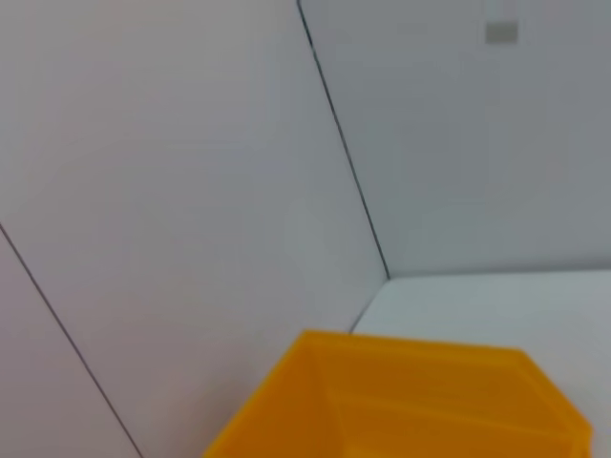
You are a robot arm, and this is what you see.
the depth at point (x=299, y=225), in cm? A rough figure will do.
Around 62 cm.

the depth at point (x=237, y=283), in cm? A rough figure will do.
Estimated at 54 cm.

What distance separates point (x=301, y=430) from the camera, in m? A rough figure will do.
I'd say 0.47 m.

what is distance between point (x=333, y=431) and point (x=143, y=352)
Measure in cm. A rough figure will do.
approx 18 cm

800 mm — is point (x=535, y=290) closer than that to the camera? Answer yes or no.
yes

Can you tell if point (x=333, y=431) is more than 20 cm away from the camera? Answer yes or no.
yes

